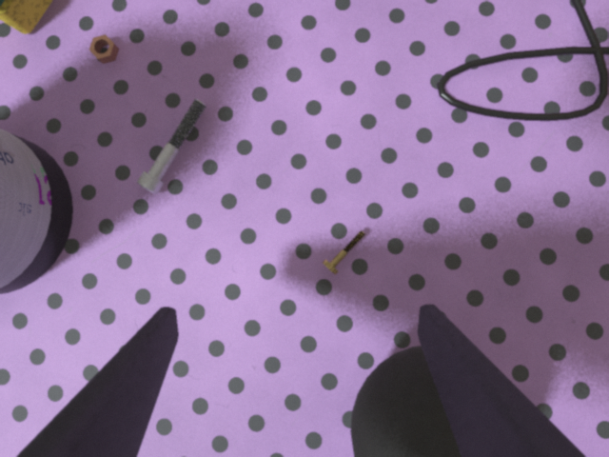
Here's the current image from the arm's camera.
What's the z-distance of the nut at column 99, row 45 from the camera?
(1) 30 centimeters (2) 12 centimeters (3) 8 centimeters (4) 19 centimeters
4
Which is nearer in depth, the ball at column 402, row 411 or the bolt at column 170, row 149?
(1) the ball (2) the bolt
1
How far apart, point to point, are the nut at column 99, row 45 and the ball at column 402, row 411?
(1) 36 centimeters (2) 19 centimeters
2
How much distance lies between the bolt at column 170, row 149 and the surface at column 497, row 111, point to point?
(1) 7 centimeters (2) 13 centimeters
2
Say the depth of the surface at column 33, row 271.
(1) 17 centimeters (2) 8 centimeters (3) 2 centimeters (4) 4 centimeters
1
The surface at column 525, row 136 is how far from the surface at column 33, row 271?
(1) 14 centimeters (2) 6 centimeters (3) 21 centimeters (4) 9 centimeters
3
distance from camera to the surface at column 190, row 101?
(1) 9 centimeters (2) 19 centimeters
2
